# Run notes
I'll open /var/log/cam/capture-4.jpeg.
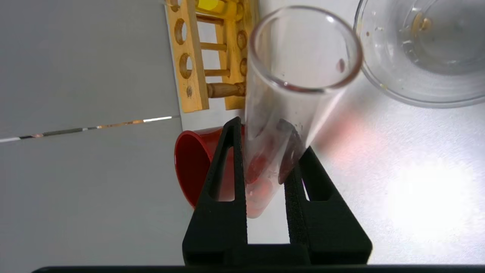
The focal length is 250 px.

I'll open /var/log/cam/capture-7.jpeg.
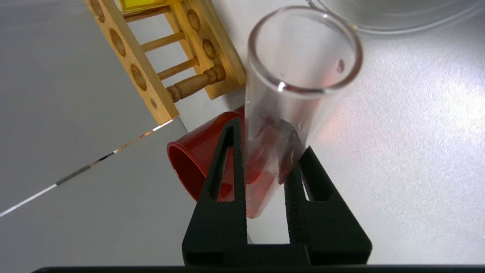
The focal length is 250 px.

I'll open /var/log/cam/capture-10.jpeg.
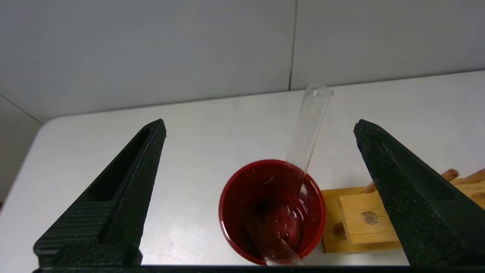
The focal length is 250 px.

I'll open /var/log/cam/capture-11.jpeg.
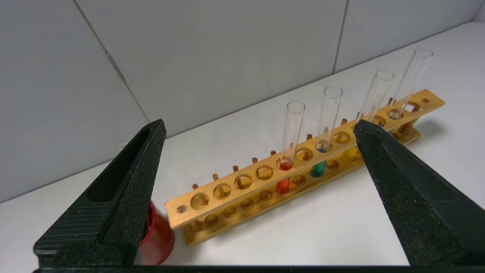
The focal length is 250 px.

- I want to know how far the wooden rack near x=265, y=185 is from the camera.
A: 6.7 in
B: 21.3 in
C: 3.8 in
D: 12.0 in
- D
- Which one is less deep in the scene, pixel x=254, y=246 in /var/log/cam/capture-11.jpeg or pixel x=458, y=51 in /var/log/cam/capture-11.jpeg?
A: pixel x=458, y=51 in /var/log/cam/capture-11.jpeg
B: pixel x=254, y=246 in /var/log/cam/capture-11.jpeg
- B
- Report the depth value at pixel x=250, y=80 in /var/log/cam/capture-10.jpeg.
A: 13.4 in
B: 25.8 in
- A
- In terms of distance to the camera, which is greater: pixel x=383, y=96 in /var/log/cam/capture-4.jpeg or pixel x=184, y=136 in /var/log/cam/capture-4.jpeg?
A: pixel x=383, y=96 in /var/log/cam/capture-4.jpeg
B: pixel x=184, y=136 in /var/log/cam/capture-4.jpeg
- B
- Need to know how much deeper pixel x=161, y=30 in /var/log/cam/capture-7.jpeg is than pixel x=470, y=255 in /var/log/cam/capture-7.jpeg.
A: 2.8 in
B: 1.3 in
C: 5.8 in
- C
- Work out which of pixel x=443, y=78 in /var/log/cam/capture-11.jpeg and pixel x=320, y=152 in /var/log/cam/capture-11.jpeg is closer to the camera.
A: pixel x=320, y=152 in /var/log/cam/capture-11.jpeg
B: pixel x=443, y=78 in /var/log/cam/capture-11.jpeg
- A
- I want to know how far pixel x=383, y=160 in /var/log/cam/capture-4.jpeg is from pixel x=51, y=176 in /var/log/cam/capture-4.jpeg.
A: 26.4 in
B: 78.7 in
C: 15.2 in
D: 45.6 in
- C
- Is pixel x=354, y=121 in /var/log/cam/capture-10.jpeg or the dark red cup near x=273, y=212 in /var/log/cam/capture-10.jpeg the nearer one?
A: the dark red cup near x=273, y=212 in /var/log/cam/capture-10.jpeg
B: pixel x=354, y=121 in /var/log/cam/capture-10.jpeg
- A
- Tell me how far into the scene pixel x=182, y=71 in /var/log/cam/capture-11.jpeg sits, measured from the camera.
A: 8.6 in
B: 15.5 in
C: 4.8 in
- B
